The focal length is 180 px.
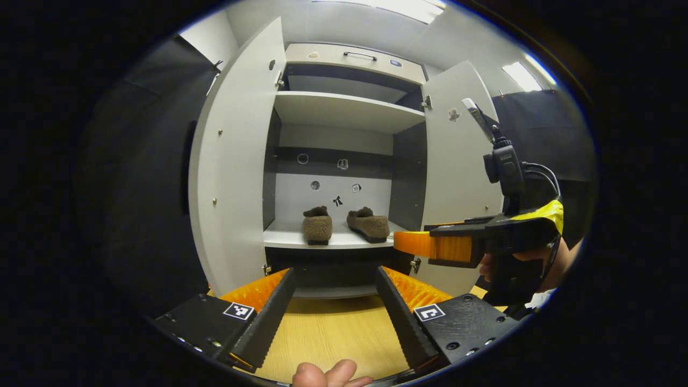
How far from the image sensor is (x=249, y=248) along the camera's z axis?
0.998ft

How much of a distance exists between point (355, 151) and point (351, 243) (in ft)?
1.421

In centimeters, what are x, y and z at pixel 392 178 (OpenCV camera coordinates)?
(21.4, -8.4, 71.7)

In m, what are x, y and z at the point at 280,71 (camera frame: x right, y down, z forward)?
(-0.183, -0.416, 0.352)

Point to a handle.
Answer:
(360,55)

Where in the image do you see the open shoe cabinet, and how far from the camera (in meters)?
(344, 110), 0.488 meters

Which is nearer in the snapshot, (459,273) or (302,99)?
(459,273)

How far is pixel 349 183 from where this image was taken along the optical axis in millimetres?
708

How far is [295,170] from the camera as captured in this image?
25.60 inches

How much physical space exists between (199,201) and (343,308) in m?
0.585

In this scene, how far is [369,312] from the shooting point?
46.6cm

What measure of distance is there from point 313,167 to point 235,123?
1.508ft

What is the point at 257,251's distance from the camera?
352 mm

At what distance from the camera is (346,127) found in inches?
26.16

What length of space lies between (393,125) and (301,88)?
41.8 cm

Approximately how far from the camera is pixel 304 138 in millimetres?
640

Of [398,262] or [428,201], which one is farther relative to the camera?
[398,262]

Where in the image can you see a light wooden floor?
(328,333)

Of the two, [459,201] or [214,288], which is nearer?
[214,288]

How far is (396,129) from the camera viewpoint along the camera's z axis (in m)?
0.644
